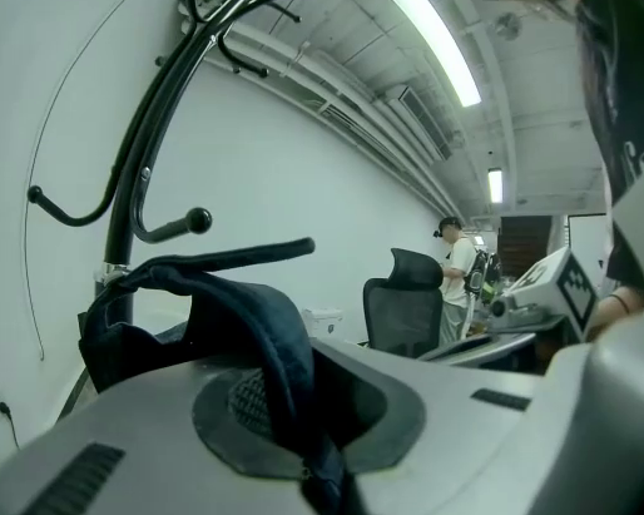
Q: Between point column 384, row 114 and point column 127, row 179, which is further from where the shot was taken?
A: point column 384, row 114
Q: Find a person. Give the pixel, then the depth in feet.
A: column 455, row 266, 5 ft
Q: At what distance from the camera does point column 345, row 231 appear (feet)? Round it. Number only.
A: 7
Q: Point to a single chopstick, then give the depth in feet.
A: no single chopstick in this image
